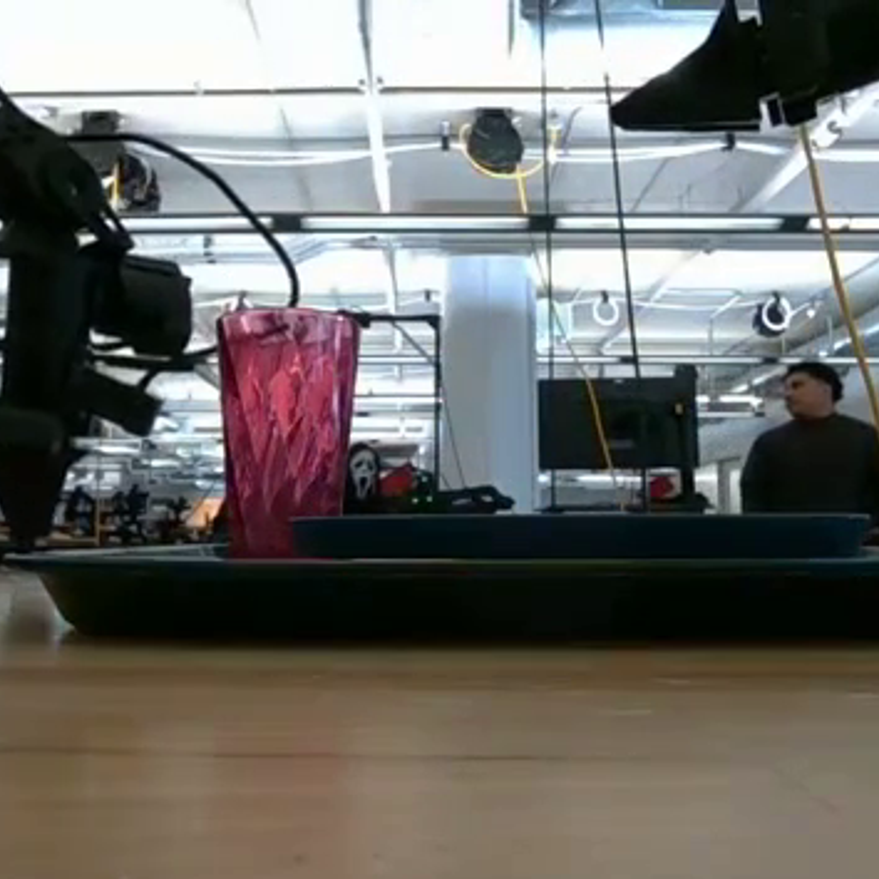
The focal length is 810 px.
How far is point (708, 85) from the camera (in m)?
0.41
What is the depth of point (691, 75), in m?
0.41
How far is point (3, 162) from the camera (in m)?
0.55
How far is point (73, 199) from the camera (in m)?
0.56
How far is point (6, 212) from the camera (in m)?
0.58
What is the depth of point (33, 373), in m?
0.56
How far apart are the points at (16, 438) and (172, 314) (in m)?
0.17
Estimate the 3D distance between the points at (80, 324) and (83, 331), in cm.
0.6
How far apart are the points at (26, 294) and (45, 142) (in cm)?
10.6
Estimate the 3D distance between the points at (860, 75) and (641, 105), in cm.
10.3
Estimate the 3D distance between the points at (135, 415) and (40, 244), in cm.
13.4
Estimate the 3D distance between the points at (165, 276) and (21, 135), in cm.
13.7
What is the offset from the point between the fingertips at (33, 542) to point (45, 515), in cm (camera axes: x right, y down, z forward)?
0.0, -1.8, 2.0
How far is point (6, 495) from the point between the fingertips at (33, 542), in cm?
5.2
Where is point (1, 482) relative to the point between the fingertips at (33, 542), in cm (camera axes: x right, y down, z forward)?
-0.3, -4.5, -4.0
